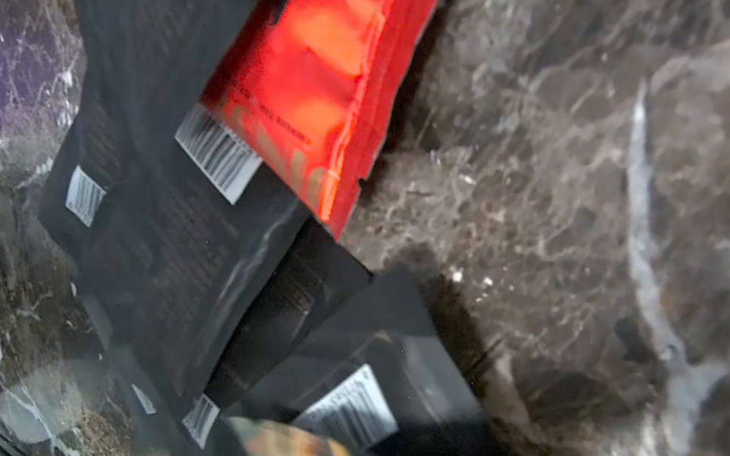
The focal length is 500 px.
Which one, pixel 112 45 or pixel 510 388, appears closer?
pixel 510 388

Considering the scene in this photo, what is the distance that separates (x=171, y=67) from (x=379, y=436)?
0.304 ft

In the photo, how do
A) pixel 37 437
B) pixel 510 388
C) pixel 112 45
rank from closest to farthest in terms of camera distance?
pixel 510 388 < pixel 112 45 < pixel 37 437

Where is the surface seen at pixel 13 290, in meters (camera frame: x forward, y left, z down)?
(0.385, 0.214, 0.041)

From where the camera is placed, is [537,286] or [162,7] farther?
[162,7]

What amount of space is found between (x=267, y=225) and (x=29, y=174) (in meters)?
0.226

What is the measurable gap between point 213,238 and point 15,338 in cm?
31.4

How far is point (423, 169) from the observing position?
11.6 cm

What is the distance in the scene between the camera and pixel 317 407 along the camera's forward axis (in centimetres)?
12.7

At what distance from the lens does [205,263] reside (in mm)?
161

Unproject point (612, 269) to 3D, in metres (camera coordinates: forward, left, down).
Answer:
(0.084, -0.044, 0.006)

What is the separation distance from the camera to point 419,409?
10.6cm

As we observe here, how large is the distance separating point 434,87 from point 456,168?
1.7cm

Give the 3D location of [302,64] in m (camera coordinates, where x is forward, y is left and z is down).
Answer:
(0.122, 0.011, -0.032)

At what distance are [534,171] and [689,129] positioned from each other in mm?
29

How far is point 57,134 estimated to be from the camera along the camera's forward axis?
11.06 inches

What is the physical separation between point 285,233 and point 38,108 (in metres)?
0.204

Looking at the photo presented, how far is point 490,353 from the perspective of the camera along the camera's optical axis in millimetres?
106

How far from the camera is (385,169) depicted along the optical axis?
12.5 cm

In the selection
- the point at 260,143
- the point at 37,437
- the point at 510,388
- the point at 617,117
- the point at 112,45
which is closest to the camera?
the point at 617,117

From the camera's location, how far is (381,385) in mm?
113

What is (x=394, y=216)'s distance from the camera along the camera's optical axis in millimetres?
124

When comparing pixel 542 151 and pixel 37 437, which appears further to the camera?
pixel 37 437
